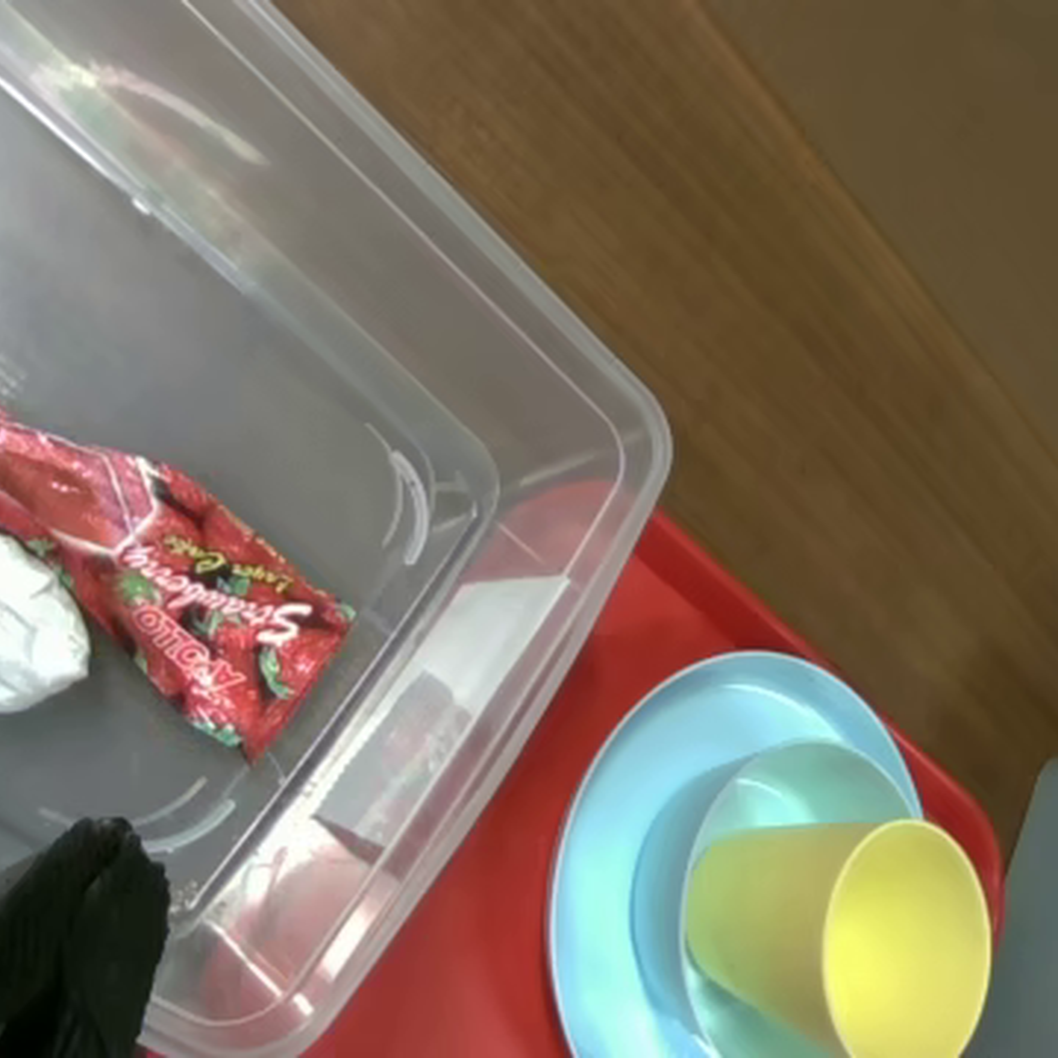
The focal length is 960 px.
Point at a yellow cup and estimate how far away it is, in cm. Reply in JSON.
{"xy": [836, 909], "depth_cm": 27.6}
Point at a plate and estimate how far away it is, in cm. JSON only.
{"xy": [745, 703], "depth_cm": 38.3}
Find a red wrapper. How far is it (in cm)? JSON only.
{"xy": [227, 630], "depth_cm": 27.4}
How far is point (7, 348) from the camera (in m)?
0.267
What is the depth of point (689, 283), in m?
0.421
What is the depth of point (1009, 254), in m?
0.476
